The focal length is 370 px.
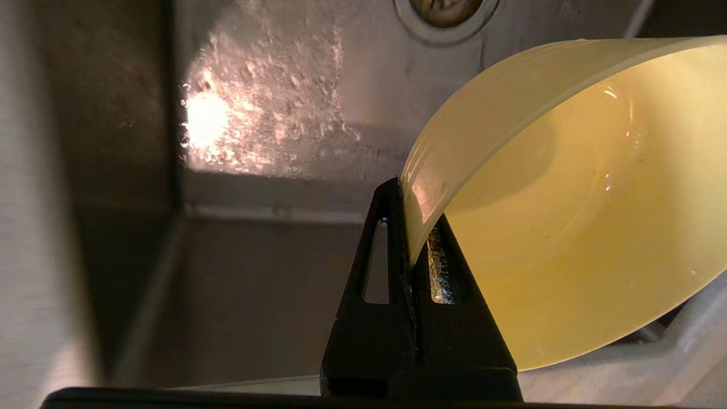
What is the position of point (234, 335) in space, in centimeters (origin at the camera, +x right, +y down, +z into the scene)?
(-10.1, 9.7, 28.0)

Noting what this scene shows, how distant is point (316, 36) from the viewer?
330mm

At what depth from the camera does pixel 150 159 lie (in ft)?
0.90

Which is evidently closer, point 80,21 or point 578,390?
point 80,21

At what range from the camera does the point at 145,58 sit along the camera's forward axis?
246 millimetres

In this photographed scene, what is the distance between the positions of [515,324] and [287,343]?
0.609 ft

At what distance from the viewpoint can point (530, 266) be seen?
17.3cm

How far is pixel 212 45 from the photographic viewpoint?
1.015ft

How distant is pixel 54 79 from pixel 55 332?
0.12 m

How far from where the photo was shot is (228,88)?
0.33m

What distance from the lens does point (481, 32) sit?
368mm

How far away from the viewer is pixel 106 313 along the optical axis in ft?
0.68

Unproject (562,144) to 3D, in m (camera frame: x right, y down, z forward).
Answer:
(0.083, -0.028, 0.156)

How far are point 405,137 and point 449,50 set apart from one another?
0.10 m

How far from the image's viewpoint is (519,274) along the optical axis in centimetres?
17.4

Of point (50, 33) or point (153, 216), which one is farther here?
point (153, 216)

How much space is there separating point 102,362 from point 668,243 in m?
0.28

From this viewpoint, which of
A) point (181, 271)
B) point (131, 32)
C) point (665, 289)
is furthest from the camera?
point (181, 271)

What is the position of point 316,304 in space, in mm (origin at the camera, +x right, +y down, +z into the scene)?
(-45, 85, 329)

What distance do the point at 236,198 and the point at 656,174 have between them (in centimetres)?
34.7

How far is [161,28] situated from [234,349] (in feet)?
0.81

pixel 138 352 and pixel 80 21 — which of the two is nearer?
pixel 80 21

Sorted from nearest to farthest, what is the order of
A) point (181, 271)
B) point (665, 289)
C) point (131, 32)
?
point (665, 289) → point (131, 32) → point (181, 271)
